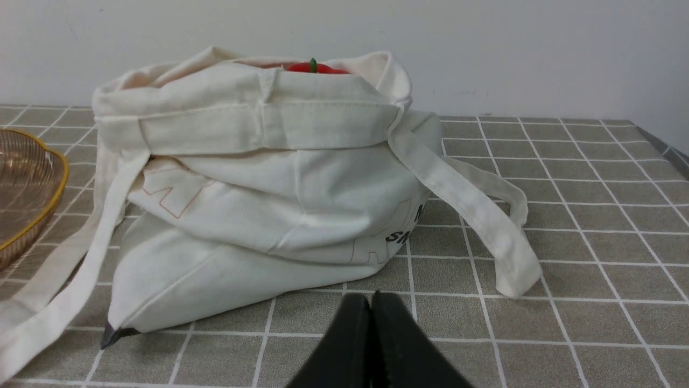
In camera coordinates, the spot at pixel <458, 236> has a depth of 388 millimeters.
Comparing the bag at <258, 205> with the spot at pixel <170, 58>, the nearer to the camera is the bag at <258, 205>.
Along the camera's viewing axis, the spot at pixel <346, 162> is 274 millimeters out.
